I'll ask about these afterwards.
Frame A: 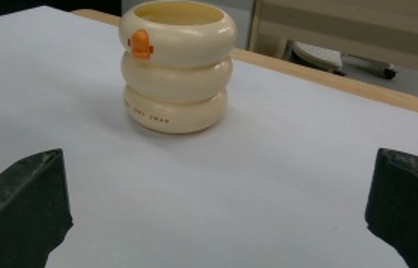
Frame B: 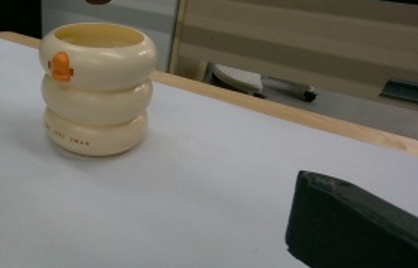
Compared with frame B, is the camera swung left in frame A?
Yes.
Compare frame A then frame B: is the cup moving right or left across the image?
Left.
